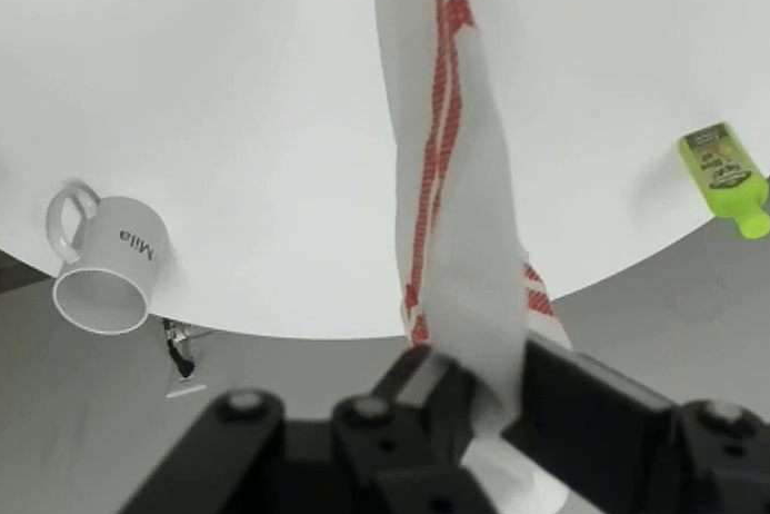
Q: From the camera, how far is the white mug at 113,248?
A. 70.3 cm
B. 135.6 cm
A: A
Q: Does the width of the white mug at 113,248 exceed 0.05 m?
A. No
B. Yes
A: B
